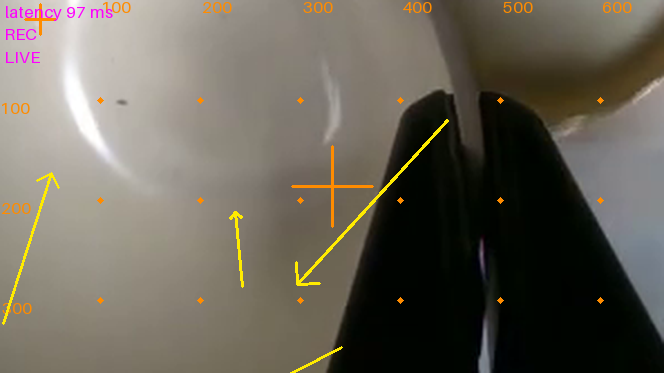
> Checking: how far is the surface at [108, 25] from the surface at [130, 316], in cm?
6.9 cm
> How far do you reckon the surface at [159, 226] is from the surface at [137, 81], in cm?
3.5 cm
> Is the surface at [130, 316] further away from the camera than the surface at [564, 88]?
nope
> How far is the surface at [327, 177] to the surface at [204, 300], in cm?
4.2 cm
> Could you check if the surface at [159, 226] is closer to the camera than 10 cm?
nope
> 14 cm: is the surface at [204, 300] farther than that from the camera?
yep
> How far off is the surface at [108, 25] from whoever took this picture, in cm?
17.8 cm
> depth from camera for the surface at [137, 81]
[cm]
18.0 cm
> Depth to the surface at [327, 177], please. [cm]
16.4 cm
